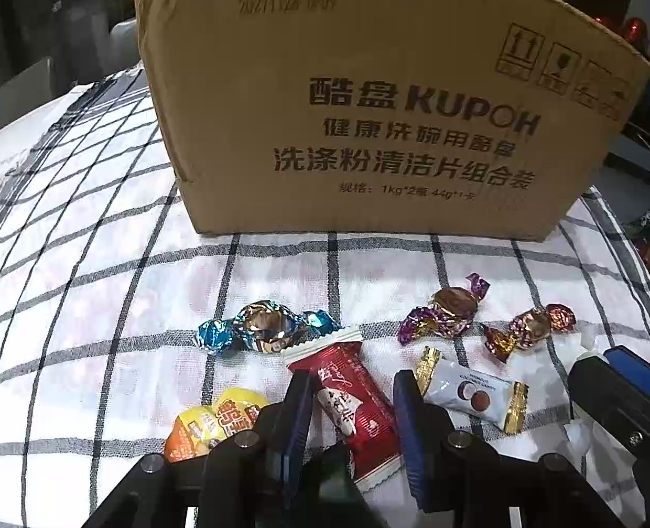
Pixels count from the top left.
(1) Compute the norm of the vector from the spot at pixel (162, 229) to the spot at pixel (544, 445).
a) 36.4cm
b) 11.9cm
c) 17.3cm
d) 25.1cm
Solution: d
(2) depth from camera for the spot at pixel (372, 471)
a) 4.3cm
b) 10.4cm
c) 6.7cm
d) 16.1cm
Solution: b
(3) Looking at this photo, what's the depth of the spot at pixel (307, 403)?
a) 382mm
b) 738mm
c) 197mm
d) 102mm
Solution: d
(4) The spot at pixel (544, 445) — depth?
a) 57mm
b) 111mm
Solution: b
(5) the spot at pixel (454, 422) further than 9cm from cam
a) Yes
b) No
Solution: a
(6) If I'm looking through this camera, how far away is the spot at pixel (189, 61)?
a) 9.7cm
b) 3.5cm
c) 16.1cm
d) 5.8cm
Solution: a
